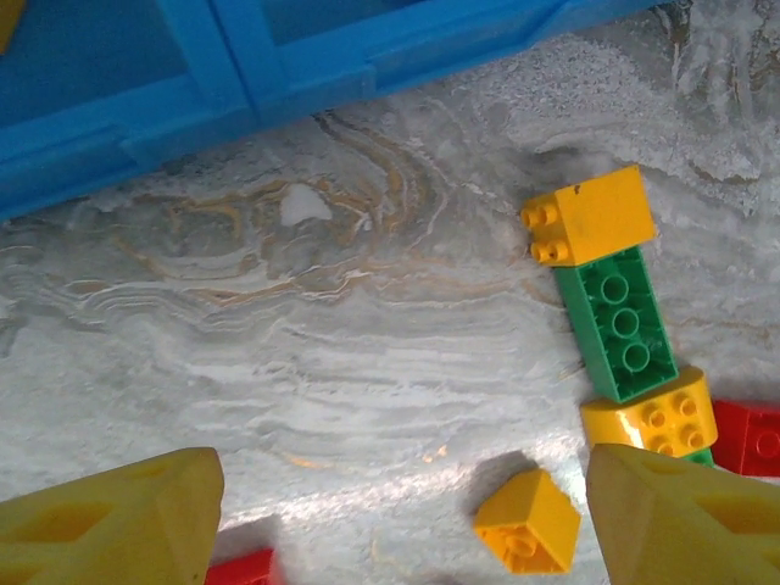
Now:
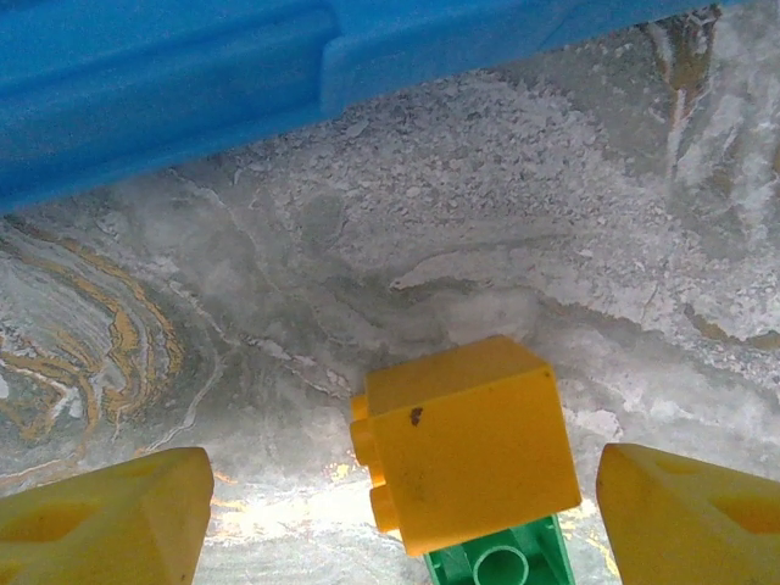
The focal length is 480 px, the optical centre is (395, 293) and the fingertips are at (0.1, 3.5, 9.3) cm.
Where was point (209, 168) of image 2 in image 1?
[438, 88]
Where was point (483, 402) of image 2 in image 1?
[607, 183]
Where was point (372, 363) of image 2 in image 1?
[526, 195]
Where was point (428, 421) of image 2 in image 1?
[583, 192]
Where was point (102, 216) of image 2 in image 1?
[383, 115]
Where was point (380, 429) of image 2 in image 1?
[560, 197]
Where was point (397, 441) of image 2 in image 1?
[569, 203]
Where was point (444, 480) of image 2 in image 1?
[591, 223]
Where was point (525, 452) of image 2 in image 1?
[627, 208]
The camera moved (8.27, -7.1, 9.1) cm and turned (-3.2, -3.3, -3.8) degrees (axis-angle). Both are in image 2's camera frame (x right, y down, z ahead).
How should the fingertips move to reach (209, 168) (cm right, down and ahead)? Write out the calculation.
Match in image 1: (438, 88)
Lens distortion: small
Without the rotation = (438, 88) rotated by (3.2, 3.3, 3.8) degrees = (482, 58)
Parallax in x = 482 − 209 = 273 px
Pixels from centre = 482 − 395 = 87 px
Depth = (focal length × move right − pixels from centre × move ahead) ÷ parallax = (480 × 8.27 − 87 × 9.1) ÷ 273 = (3969.6 − 791.7) ÷ 273 = 3177.9 ÷ 273 = 11.6 cm
Right of the camera = (x − centre x) × depth ÷ focal length = (209 − 395) × 11.6 ÷ 480 = -4.5 cm
Down from the camera = (y − centre y) × depth ÷ focal length = (168 − 293) × 11.6 ÷ 480 = -3.0 cm
From the fingertips = (right, down, depth) − fingertips = (-4.5, -3.0, 11.6) − (0.1, 3.5, 9.3) = (-4.6, -6.5, 2.3) cm
Between the fingers? no
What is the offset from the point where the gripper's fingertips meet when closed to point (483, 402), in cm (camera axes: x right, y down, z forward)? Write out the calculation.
Match in image 1: (607, 183)
Lens distortion: small
Without the rotation = (607, 183) rotated by (3.2, 3.3, 3.8) degrees = (652, 167)
Parallax in y = 167 − 402 = -235 px
Pixels from centre = 167 − 293 = -126 px
Depth = (focal length × move down − pixels from centre × move ahead) ÷ parallax = (480 × (-7.1) − (-126) × 9.1) ÷ (-235) = (-3408 − (-1146.6)) ÷ (-235) = -2261.4 ÷ (-235) = 9.6 cm
Right of the camera = (x − centre x) × depth ÷ focal length = (483 − 395) × 9.6 ÷ 480 = 1.8 cm
Down from the camera = (y − centre y) × depth ÷ focal length = (402 − 293) × 9.6 ÷ 480 = 2.2 cm
From the fingertips = (right, down, depth) − fingertips = (1.8, 2.2, 9.6) − (0.1, 3.5, 9.3) = (1.7, -1.3, 0.3) cm
Between the fingers? maybe
